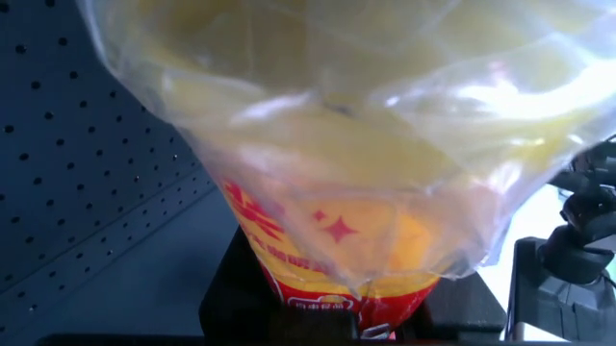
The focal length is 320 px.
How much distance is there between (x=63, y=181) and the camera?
341 millimetres

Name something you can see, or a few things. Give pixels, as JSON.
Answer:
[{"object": "can", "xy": [336, 251]}]

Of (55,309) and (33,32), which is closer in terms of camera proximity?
(33,32)

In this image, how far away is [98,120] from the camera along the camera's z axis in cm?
34.1

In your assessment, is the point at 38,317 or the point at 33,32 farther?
the point at 38,317

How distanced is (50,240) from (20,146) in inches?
4.84

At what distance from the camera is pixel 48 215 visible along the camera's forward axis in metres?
0.34

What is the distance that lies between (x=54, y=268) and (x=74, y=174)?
0.13 metres

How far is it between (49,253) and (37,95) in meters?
0.19

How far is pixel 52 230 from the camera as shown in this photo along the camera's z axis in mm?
355

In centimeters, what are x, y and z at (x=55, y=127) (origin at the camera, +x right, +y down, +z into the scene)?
(-25.3, -5.0, 31.1)

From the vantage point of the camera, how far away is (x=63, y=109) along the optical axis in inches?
12.14

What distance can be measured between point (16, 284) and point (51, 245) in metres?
0.05

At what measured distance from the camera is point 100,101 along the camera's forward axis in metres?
0.33

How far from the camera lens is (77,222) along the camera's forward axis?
0.38 m

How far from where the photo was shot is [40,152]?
1.020 feet

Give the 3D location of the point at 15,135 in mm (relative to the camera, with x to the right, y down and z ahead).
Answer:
(-271, -40, 288)
